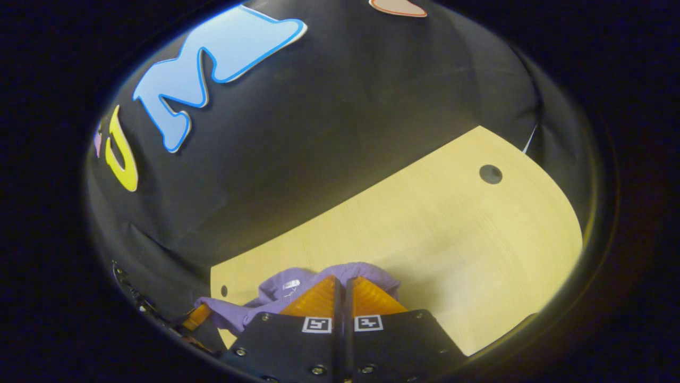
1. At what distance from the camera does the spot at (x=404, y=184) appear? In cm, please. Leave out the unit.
39.6
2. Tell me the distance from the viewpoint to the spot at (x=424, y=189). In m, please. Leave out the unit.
0.360
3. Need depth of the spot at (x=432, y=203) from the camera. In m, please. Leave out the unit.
0.331
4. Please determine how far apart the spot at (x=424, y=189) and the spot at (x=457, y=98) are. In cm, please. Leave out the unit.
26.8
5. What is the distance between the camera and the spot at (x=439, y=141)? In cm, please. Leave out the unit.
33.7
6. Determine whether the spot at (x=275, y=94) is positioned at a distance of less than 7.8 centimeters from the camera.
no
